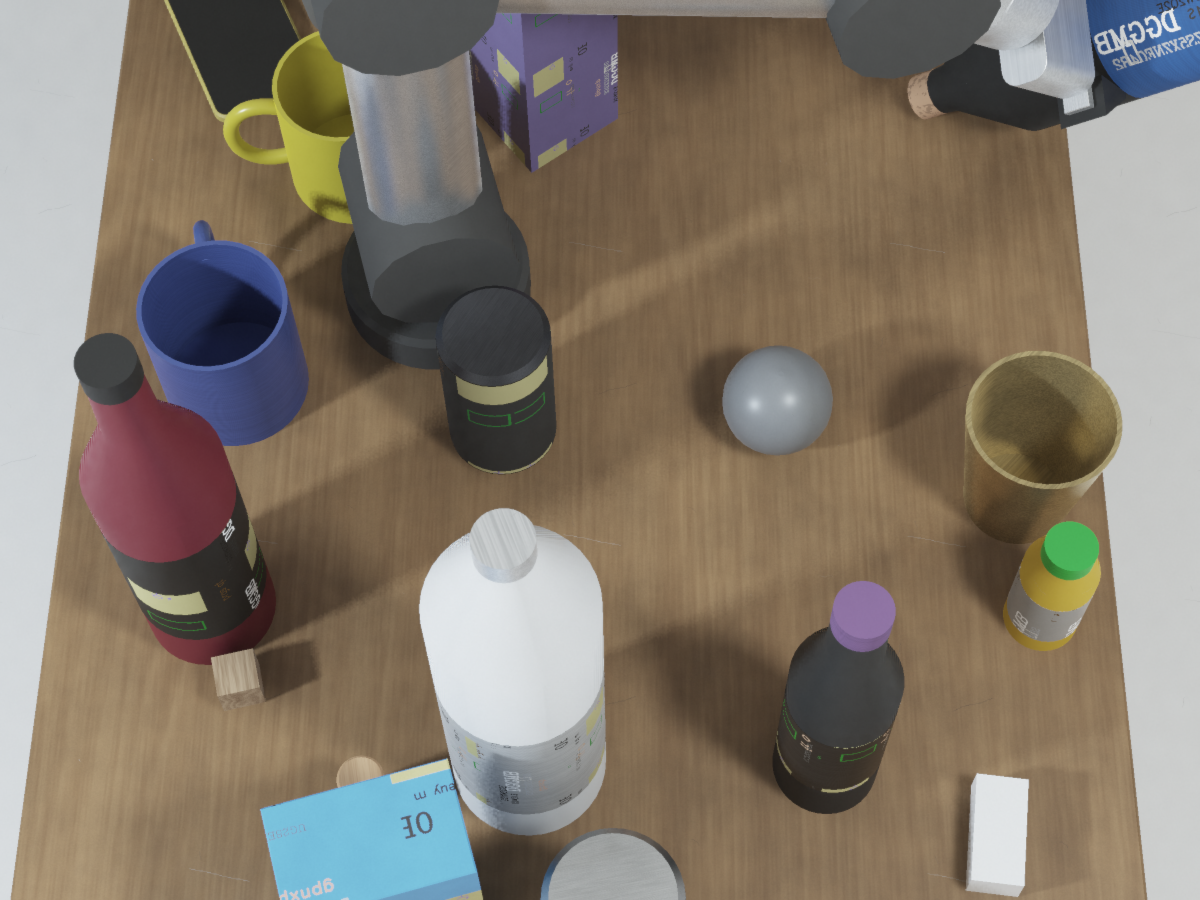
Looking at this photo, what's the depth of the cup @ <1035, 442>?
[A] 2.7 metres
[B] 5.5 metres
[C] 1.3 metres
Answer: C
I want to know how far the cup @ <1035, 442> is from the block @ <238, 679>.
[A] 0.5 metres
[B] 0.9 metres
[C] 1.5 metres
Answer: A
For this photo, is the bottle @ <518, 672> or the block @ <238, 679> closer to the camera?
[A] the bottle
[B] the block
Answer: A
Point <767, 441> vs point <515, 737>: how much deeper into the scene is the first?
[A] 0.4 metres
[B] 0.2 metres
Answer: B
what is distance of point <662, 897> to the camera
[A] 1.8 metres
[B] 0.4 metres
[C] 0.7 metres
[D] 1.1 metres
Answer: D
